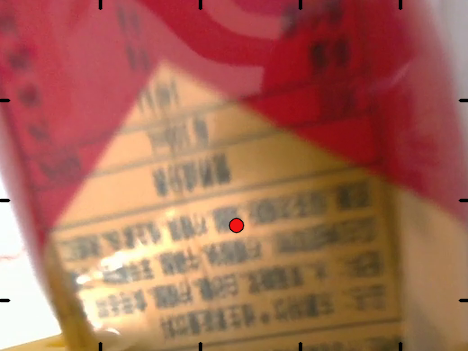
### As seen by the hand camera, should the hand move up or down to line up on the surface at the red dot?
Up

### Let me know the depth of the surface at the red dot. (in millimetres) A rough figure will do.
52 millimetres

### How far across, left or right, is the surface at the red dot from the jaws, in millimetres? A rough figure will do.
Left by 7 millimetres

